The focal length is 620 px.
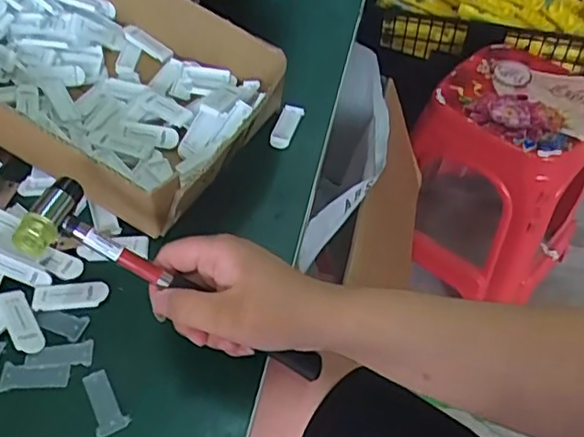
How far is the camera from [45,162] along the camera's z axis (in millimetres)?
520

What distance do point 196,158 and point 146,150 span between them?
0.045 metres

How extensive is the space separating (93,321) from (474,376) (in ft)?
0.948

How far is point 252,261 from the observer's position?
422 millimetres

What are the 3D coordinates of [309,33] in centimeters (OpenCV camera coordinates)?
(2.2, -22.7, 75.6)

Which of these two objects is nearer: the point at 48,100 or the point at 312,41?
the point at 48,100

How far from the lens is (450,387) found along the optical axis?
43.1cm

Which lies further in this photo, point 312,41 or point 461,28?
point 461,28

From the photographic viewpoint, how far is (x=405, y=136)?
100.8 centimetres

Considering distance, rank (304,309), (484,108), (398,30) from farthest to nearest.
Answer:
(398,30)
(484,108)
(304,309)

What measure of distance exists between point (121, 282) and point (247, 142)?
0.551 ft

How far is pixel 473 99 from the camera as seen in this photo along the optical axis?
41.07 inches

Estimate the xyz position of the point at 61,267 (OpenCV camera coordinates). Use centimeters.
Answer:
(-18.9, 4.0, 50.3)

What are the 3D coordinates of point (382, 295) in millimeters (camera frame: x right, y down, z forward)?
(63, 53, 429)

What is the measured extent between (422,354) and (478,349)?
38 mm

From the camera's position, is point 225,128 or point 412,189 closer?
point 225,128

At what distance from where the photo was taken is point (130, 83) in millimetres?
612

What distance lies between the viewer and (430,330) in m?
0.416

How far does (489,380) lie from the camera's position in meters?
0.423

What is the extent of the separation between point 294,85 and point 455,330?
434 mm

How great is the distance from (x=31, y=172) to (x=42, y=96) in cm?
7.5

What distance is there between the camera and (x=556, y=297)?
4.409ft

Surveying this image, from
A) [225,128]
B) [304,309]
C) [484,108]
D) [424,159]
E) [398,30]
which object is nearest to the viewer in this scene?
[304,309]
